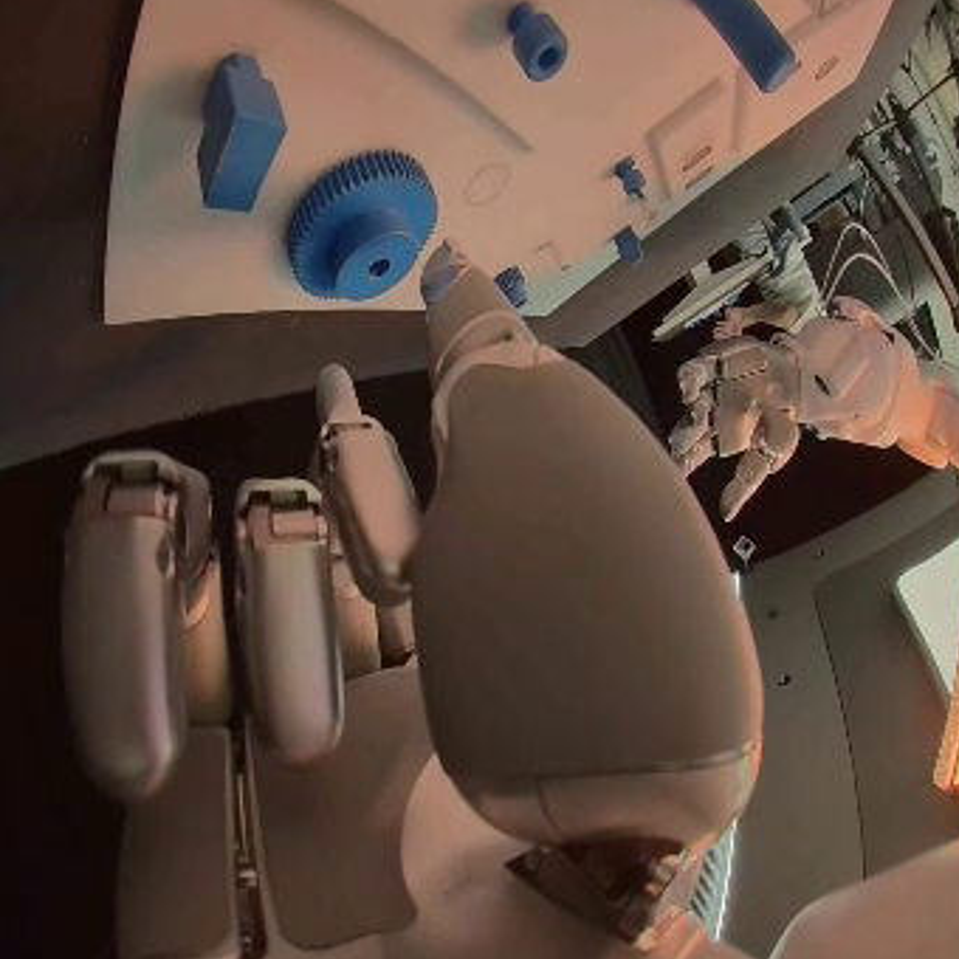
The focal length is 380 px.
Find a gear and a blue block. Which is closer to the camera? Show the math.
Gear: pixel (359, 227), depth ≈ 12.5 cm
Blue block: pixel (238, 131), depth ≈ 6.4 cm
Compare the depths: 6.4 < 12.5
Closer: blue block
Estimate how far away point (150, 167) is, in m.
0.080
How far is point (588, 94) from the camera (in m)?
0.118
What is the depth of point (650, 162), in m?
0.198
